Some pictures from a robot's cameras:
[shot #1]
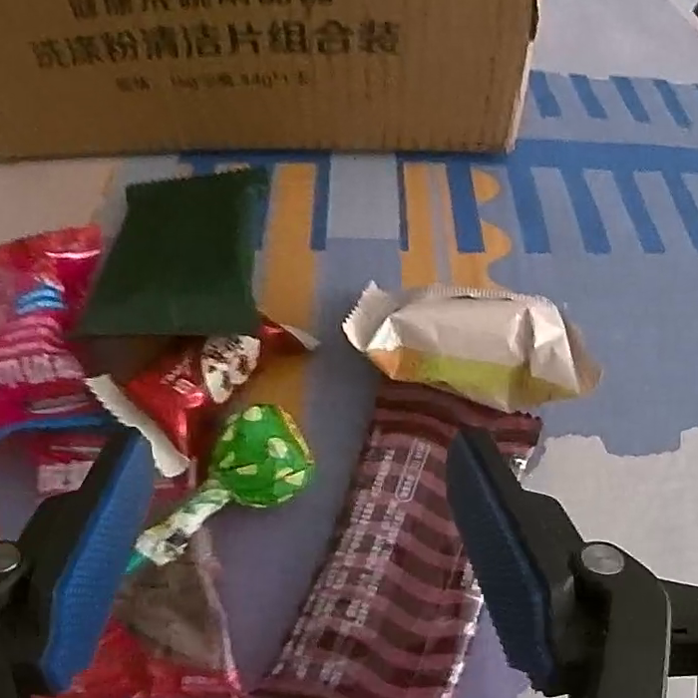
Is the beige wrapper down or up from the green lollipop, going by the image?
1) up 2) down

1

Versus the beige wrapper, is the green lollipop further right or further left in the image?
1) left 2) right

1

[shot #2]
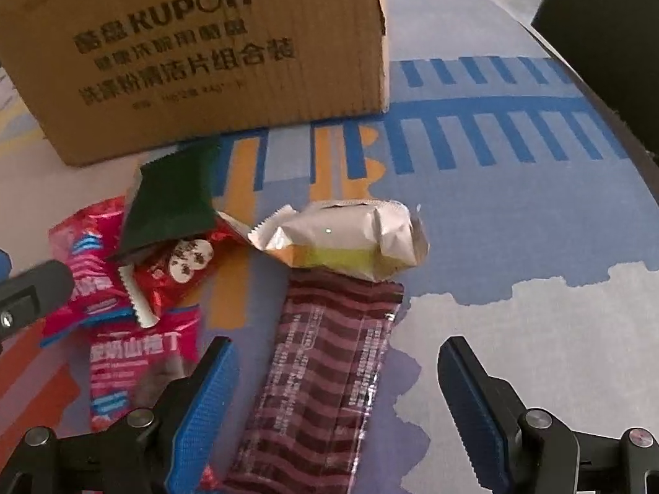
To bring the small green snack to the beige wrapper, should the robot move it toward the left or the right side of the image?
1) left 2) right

2

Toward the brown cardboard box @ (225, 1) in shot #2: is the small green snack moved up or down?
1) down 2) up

2

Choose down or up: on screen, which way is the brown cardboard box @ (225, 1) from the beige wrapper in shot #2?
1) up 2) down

1

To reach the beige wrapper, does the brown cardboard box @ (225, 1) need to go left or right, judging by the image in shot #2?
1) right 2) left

1

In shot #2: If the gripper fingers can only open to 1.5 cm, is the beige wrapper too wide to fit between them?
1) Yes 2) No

1

